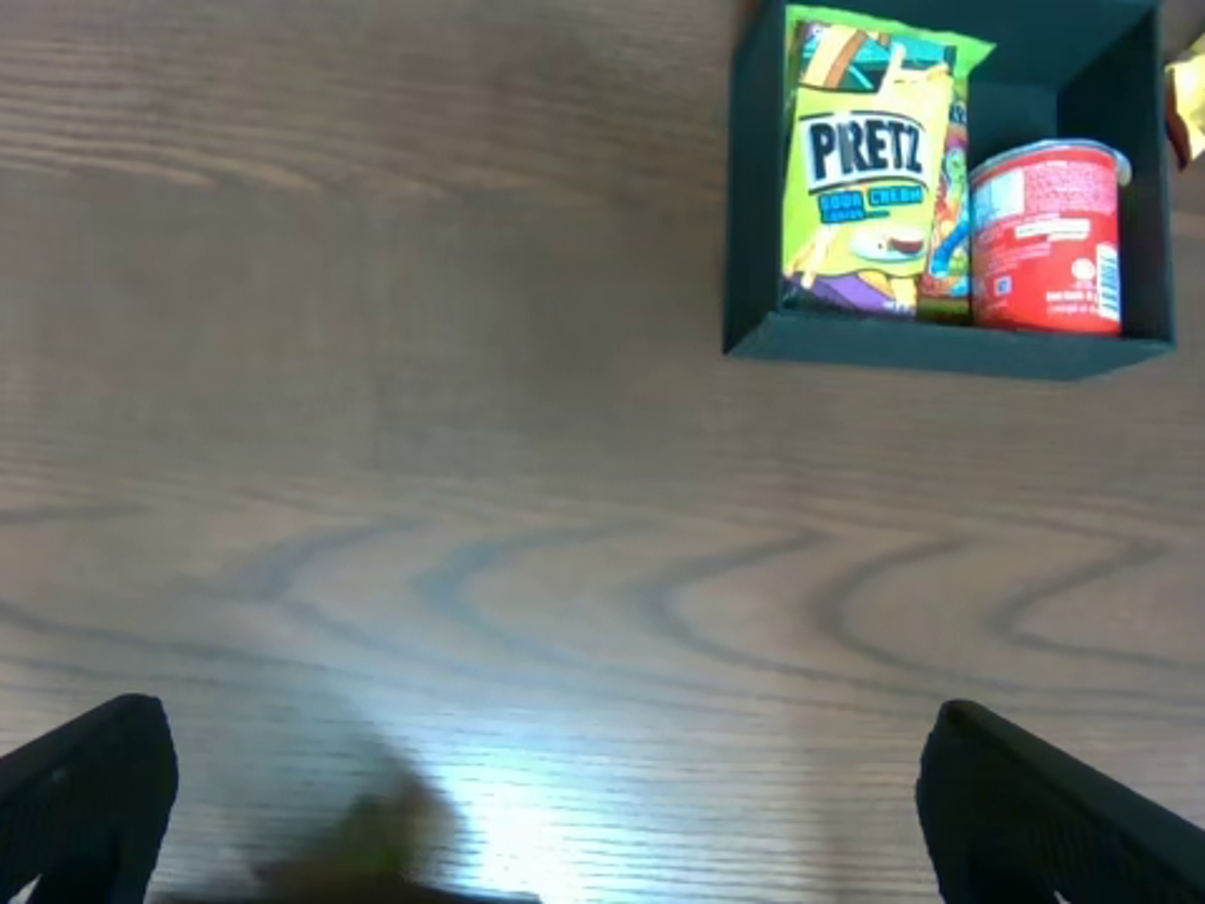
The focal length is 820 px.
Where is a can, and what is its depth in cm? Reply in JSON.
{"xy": [1045, 189], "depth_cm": 40.4}
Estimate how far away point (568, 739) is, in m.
0.425
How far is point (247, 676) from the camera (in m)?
0.420
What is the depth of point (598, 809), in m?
0.422
